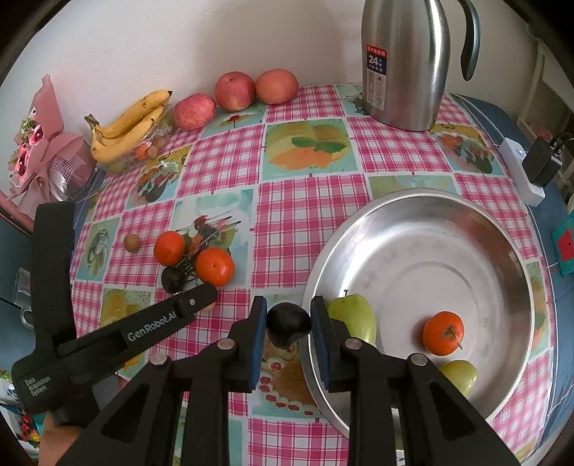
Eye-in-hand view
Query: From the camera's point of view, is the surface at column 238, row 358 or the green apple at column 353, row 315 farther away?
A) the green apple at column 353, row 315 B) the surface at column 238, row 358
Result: A) the green apple at column 353, row 315
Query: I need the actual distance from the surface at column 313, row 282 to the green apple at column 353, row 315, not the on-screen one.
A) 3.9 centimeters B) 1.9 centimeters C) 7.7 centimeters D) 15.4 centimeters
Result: A) 3.9 centimeters
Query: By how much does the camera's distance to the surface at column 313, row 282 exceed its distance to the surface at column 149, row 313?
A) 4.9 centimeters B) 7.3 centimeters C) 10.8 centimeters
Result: B) 7.3 centimeters
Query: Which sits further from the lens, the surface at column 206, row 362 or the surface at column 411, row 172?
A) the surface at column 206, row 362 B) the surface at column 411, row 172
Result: B) the surface at column 411, row 172
